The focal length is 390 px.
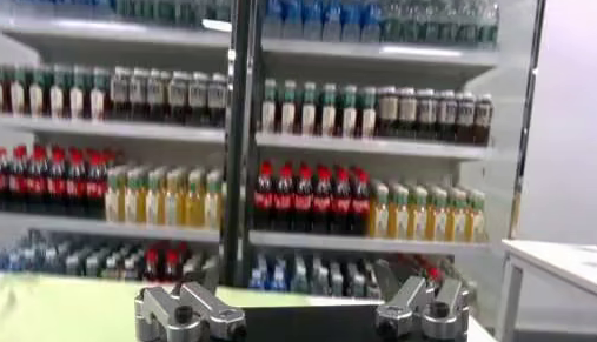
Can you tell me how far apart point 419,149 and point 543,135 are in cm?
102.3

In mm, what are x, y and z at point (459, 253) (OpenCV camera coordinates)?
(564, 289, 1365)

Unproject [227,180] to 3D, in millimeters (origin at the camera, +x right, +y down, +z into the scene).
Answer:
(-236, 32, 1298)

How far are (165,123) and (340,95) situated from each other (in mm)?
636

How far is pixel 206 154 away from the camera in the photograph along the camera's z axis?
4.854ft

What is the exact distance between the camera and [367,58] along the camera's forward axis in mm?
1321

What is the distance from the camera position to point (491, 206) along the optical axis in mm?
1391

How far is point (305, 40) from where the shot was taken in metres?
1.356

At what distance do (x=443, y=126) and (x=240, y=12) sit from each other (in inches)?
31.32

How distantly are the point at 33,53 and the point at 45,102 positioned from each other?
255 mm

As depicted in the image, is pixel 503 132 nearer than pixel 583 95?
Yes

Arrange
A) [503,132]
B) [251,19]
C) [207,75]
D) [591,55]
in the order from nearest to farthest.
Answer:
[251,19], [503,132], [207,75], [591,55]

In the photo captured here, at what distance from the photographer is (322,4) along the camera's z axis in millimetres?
1350

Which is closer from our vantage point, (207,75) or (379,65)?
(379,65)

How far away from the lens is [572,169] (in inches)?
81.27

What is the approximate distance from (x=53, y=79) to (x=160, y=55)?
0.422 meters

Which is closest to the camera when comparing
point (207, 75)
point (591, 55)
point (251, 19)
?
point (251, 19)

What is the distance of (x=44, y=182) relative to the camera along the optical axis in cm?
132.3

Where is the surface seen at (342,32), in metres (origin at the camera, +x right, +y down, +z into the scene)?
(0.149, -0.477, 1.369)

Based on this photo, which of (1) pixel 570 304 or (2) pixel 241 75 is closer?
(2) pixel 241 75

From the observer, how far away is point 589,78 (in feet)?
6.430

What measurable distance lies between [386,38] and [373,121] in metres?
0.292

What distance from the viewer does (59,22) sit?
1.306 metres
